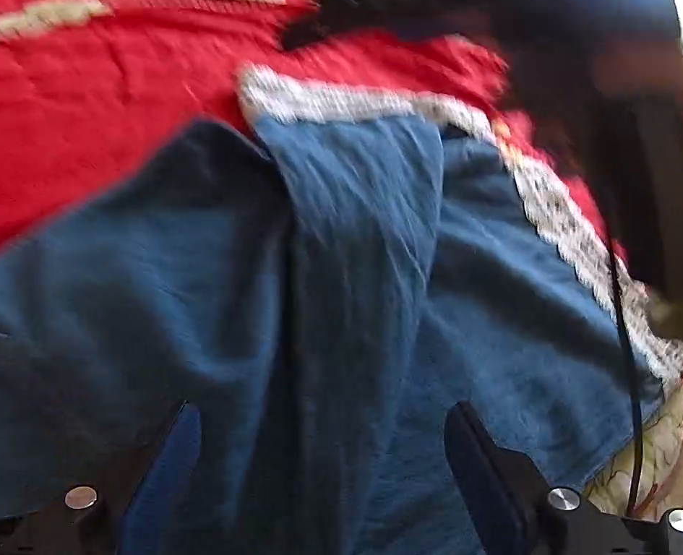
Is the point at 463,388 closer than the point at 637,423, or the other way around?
the point at 463,388

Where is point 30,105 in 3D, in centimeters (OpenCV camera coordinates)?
(-18.8, -10.8, 20.7)

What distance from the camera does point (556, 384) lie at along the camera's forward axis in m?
0.192

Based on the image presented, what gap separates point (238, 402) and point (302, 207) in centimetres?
8.3

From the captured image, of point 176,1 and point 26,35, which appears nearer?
point 26,35

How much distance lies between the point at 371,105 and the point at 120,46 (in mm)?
197

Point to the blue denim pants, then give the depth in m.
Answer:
(199, 329), 0.146 m

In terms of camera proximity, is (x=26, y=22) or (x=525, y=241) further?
(x=26, y=22)

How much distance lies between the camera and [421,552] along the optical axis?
12.9cm

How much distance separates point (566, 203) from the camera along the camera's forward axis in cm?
28.9

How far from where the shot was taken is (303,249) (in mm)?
164

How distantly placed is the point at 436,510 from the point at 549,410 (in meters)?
0.078

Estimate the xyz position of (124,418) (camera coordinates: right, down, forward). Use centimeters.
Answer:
(-6.2, 4.0, 11.1)

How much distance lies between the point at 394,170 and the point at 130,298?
0.144 meters

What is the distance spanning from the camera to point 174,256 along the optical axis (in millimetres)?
160

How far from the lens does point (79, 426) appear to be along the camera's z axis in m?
0.105

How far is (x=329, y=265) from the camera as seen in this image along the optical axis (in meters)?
0.164

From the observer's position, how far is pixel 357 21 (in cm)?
12.6
